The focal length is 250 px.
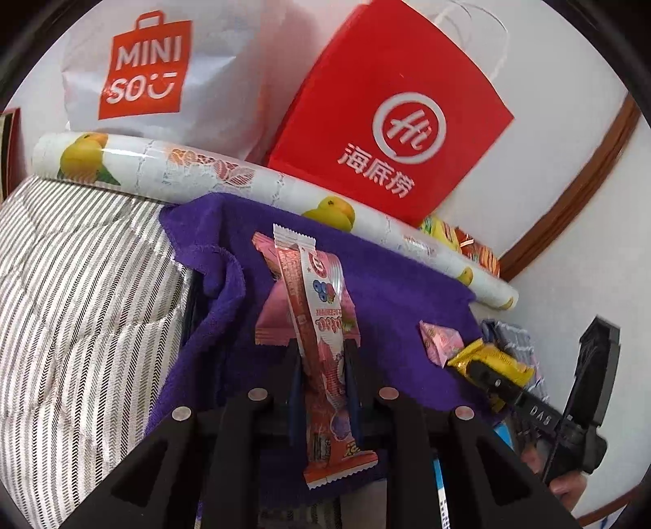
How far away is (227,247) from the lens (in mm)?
177

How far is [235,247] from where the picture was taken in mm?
186

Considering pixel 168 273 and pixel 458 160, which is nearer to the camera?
pixel 168 273

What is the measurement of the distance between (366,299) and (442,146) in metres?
0.198

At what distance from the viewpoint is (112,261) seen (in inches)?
5.34

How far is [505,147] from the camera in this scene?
0.336 m

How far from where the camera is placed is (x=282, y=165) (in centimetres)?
24.7

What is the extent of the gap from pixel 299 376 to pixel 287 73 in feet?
1.136

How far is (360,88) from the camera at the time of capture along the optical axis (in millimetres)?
182

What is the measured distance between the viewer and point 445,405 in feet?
0.672

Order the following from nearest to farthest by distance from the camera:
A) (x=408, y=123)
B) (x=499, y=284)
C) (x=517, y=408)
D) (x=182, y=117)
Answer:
1. (x=517, y=408)
2. (x=182, y=117)
3. (x=408, y=123)
4. (x=499, y=284)

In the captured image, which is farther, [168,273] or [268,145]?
[268,145]

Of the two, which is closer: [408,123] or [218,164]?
[218,164]

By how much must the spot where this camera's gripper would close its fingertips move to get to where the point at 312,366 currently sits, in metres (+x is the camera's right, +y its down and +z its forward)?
(-0.004, 0.004, -0.020)

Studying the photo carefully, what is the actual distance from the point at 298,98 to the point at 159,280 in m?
0.215

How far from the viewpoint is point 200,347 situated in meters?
0.109

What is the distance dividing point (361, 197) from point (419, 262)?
0.106 meters

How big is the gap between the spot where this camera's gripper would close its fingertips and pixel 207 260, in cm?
8.3

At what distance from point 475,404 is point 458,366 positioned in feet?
0.178

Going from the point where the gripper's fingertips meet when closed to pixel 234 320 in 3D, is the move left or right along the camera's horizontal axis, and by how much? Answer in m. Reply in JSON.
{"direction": "left", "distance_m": 0.056}

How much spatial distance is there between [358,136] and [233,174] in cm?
13.4

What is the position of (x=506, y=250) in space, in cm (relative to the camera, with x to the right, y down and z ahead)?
(54.9, -9.5, 58.5)

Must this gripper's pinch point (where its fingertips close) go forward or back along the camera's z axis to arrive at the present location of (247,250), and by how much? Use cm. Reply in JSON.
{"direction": "forward", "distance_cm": 6.2}

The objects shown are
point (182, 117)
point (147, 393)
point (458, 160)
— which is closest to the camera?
point (147, 393)

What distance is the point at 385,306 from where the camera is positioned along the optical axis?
0.846 feet

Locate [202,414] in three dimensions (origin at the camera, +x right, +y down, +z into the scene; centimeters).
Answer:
(-3.9, 4.4, 6.8)

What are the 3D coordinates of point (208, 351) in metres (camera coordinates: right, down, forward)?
(-0.059, 0.036, 0.118)
